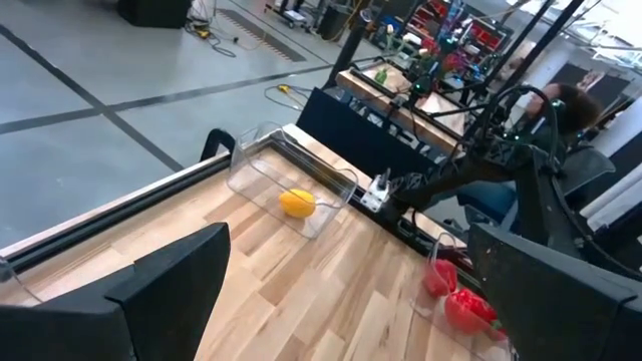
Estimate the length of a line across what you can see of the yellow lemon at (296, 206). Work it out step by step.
True size ≈ 5.8 cm
Edges: (296, 190), (296, 217)
Apparent size = 217 - 190 = 27 px
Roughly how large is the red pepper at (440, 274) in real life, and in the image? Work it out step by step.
True size ≈ 7.4 cm
Edges: (440, 260), (440, 295)
Apparent size = 295 - 260 = 35 px
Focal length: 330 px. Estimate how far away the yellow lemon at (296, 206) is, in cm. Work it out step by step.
Distance = focal length * true size / apparent size = 330 * 5.8 / 27 = 70.9 cm
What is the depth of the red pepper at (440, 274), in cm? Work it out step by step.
Distance = focal length * true size / apparent size = 330 * 7.4 / 35 = 69.8 cm
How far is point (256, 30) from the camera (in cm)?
467.6
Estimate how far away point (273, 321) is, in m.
0.504
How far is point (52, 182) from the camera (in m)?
1.507
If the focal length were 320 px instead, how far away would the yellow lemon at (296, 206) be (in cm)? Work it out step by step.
Distance = focal length * true size / apparent size = 320 * 5.8 / 27 = 68.7 cm
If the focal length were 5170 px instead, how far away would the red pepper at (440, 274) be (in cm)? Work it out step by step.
Distance = focal length * true size / apparent size = 5170 * 7.4 / 35 = 1093.1 cm
